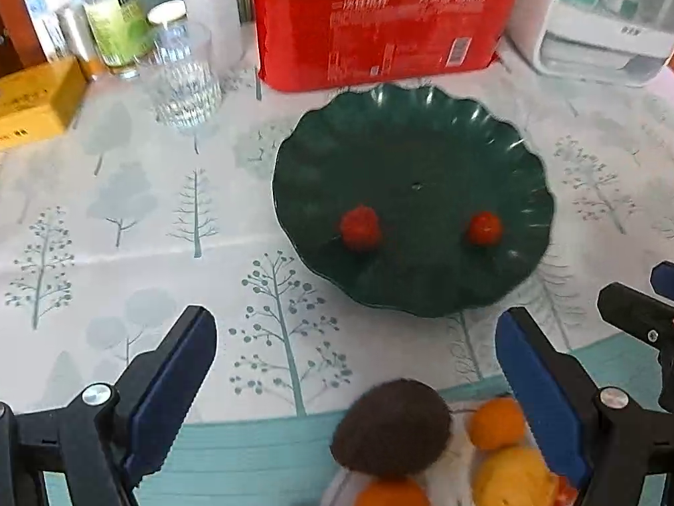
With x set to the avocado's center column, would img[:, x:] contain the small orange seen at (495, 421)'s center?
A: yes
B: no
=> A
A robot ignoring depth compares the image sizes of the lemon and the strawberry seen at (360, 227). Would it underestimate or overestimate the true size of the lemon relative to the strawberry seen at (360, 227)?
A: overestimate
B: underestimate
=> A
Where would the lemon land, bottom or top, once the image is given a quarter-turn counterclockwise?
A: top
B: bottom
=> A
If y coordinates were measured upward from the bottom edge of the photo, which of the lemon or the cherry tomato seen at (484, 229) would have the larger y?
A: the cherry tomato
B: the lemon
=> A
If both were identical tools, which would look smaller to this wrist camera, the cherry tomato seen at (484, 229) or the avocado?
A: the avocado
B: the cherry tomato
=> B
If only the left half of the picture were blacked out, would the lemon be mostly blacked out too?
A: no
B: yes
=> A
